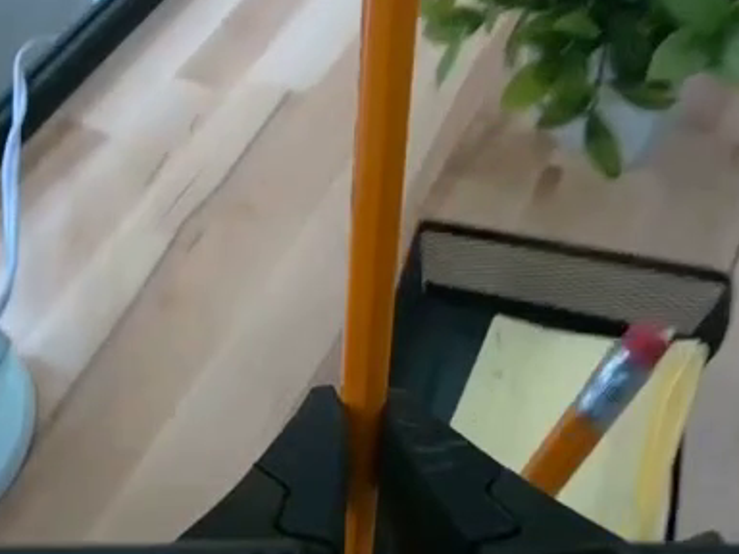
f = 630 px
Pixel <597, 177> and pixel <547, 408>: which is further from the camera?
pixel <597, 177>
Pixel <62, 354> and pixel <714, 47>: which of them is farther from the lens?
pixel <62, 354>
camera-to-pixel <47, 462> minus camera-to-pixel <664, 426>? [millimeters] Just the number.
38
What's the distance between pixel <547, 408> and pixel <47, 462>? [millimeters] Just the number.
201
